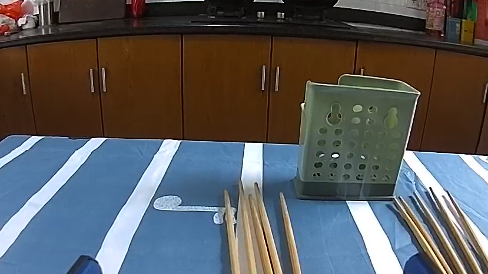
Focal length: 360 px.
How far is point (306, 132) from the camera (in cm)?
40.4
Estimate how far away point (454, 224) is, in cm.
37.7
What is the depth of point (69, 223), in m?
0.358
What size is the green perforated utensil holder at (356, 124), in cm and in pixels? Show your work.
Real span ≈ 15.5 cm
Edge pixels: (350, 198), (363, 76)
Span in pixels = √((363 - 350)² + (198 - 76)²) = 123 px
